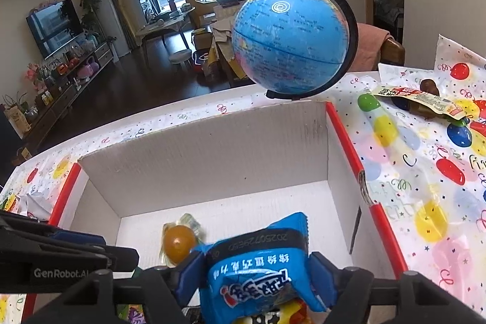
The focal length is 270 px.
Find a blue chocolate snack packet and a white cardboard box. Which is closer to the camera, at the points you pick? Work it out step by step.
Blue chocolate snack packet: at (255, 271), depth ≈ 12.0 cm
White cardboard box: at (240, 171), depth ≈ 28.8 cm
Comparison: 12.0 < 28.8
Closer to the camera: blue chocolate snack packet
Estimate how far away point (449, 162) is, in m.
0.284
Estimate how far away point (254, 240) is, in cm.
13.4
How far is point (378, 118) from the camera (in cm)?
33.4
